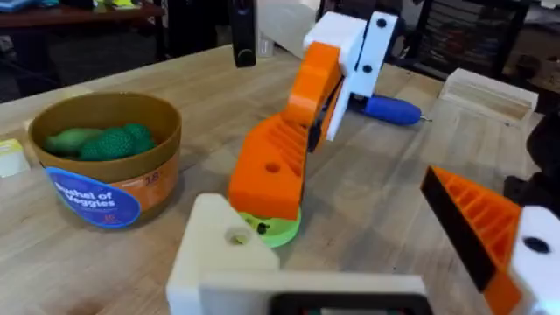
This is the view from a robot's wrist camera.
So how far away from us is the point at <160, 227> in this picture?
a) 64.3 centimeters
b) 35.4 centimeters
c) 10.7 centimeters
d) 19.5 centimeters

b

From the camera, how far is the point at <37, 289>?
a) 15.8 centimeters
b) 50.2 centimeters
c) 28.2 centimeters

c

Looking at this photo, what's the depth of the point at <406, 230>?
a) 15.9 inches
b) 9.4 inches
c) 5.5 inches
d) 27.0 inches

a

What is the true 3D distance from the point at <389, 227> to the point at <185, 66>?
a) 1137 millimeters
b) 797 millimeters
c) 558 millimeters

c

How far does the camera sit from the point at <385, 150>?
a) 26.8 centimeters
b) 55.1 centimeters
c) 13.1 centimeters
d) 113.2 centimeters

b

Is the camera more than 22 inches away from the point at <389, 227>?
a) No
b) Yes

a

